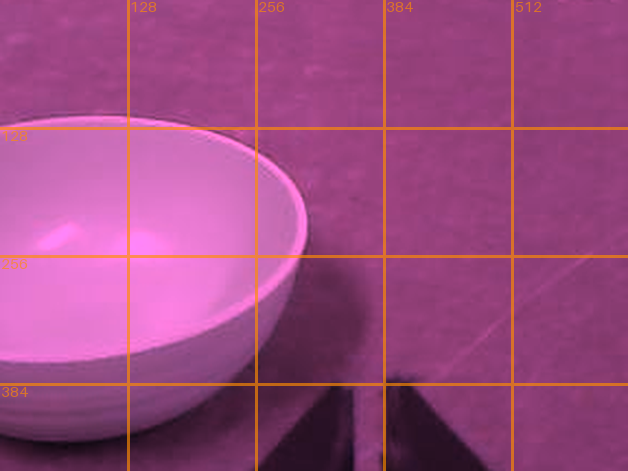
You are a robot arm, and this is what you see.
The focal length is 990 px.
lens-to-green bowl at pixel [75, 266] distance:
37.4 cm
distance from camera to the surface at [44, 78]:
52.3 cm
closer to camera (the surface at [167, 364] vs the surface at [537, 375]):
the surface at [167, 364]
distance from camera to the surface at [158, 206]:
37.5 cm
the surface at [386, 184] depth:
44.6 cm
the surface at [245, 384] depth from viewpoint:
33.3 cm
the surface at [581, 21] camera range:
64.0 cm
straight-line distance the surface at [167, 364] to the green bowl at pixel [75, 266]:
11.8 cm
